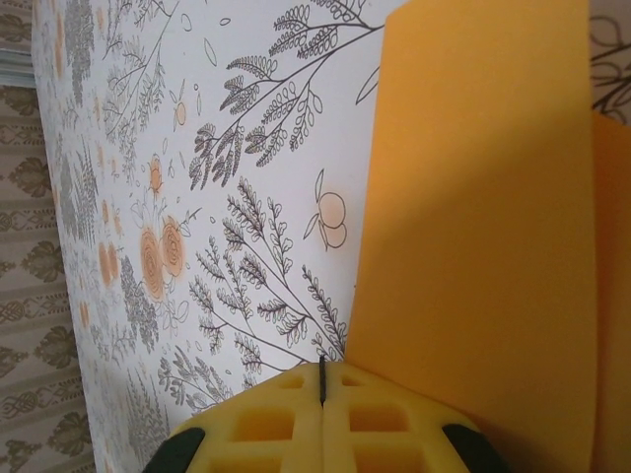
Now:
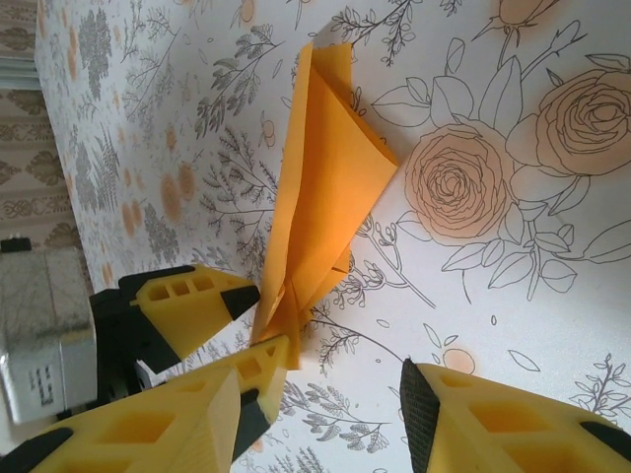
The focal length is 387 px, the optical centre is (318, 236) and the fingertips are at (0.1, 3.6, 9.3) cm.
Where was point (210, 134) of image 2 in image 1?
[213, 187]
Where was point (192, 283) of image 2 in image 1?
out of view
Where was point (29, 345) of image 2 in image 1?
out of view
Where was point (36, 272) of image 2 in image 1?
out of view
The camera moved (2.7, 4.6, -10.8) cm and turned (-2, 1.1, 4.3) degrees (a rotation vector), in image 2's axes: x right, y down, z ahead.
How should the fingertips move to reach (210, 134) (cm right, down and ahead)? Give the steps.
Same point in image 1: (213, 187)
Lens distortion: small
Corrected for the turn = (213, 187) rotated by (2, -1.1, -4.3) degrees = (201, 181)
Parallax in y = 181 - 134 = 47 px
Pixels from centre = 181 - 236 = -55 px
Depth = (focal length × move down - pixels from centre × move ahead) / parallax = (387 × 4.6 - (-55) × (-10.8)) / 47 = (1780.2 - 594) / 47 = 1186.2 / 47 = 25.2 cm
Right of the camera = (x - centre x) × depth / focal length = (210 - 318) × 25.2 / 387 = -7.0 cm
Down from the camera = (y - centre y) × depth / focal length = (134 - 236) × 25.2 / 387 = -6.6 cm
From the fingertips = (right, down, depth) - fingertips = (-7.0, -6.6, 25.2) - (0.1, 3.6, 9.3) = (-7.1, -10.2, 15.9) cm
Would the fingertips close on that exact spot? no
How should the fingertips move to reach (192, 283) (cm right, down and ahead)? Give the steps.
Same point in image 1: out of view, so can't triangulate
Depth ≈ 20.3 cm
Right of the camera = (x - centre x) × depth / focal length = (192 - 318) × 20.3 / 387 = -6.6 cm
Down from the camera = (y - centre y) × depth / focal length = (283 - 236) × 20.3 / 387 = 2.5 cm
From the fingertips = (right, down, depth) - fingertips = (-6.6, 2.5, 20.3) - (0.1, 3.6, 9.3) = (-6.7, -1.1, 11.0) cm
Would the fingertips close on that exact spot? no
